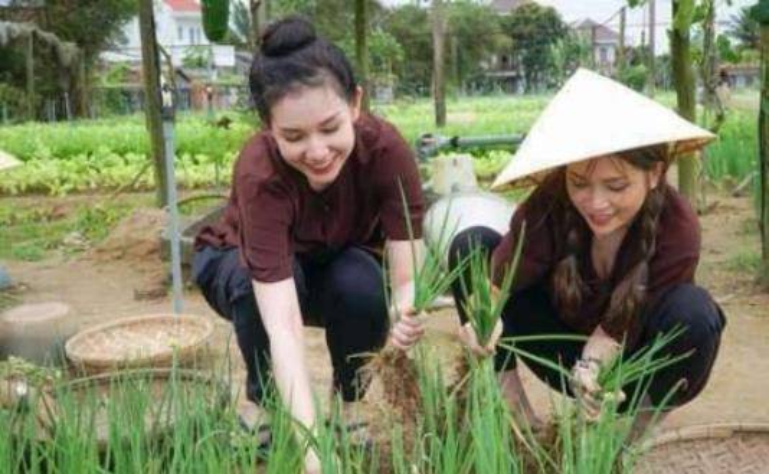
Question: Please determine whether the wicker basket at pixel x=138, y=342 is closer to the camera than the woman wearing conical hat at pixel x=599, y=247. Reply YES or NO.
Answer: NO

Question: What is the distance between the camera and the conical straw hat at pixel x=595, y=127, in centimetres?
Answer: 282.4 centimetres

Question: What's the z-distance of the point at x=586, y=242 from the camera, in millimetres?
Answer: 3120 millimetres

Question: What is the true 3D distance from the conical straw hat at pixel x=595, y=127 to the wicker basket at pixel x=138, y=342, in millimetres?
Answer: 1934 millimetres

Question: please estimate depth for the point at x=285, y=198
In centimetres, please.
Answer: 315.1 centimetres

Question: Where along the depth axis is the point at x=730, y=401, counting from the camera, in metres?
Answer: 3.968 metres

